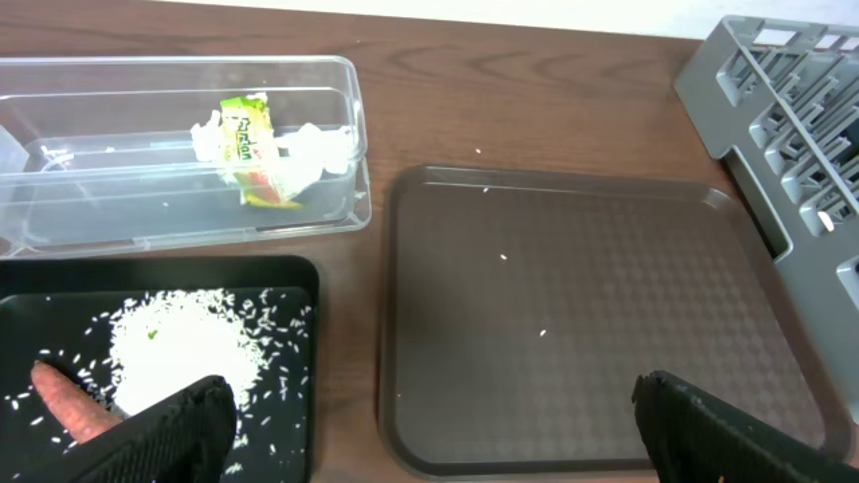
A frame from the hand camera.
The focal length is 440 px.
In the direction the fingers point, how far is the carrot ahead of the jaws? Measure in metres. Just the number.
Answer:
0.143
left/right distance from the fingertips to the black tray at 615,262
Measure in metres. Just the number. Use signs: + is right.
Answer:
+0.188
To aim at the carrot, where should the TCP go, across and up or down? Measure in metres. Just the number. Use signs: + is right and up.
Answer:
(-0.240, -0.169)
